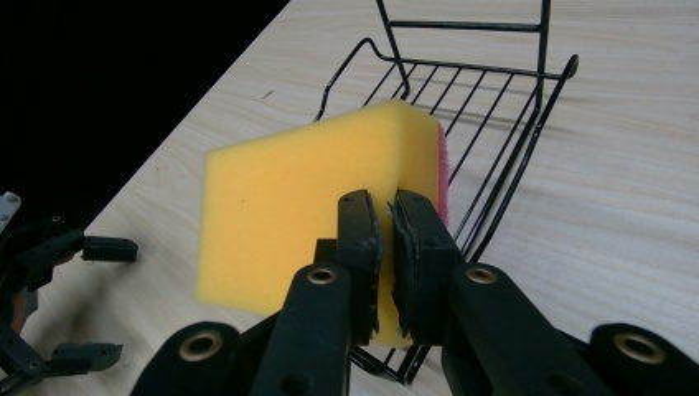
viewer distance to point x=605, y=141 ... 8.3 inches
depth of point x=478, y=306 ... 2.4 inches
est. distance point x=605, y=141 to point x=282, y=256 ... 7.9 inches
depth order point x=317, y=17 vs point x=33, y=352 - farther ... point x=317, y=17
point x=282, y=256 range from camera ... 5.4 inches
point x=594, y=231 distance from point x=475, y=172 ... 2.9 inches
